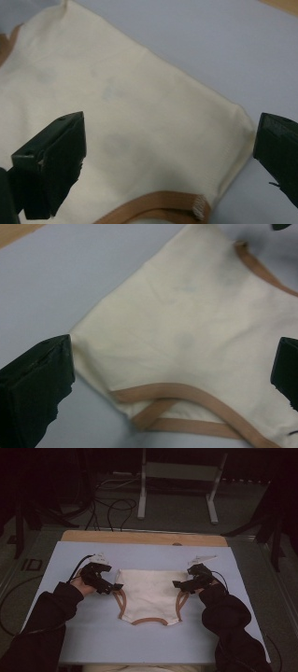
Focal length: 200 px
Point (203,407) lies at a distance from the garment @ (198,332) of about 0.078 meters.
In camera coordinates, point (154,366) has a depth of 0.189 meters.
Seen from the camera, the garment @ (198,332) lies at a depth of 0.214 meters.
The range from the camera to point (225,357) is 0.201 meters.
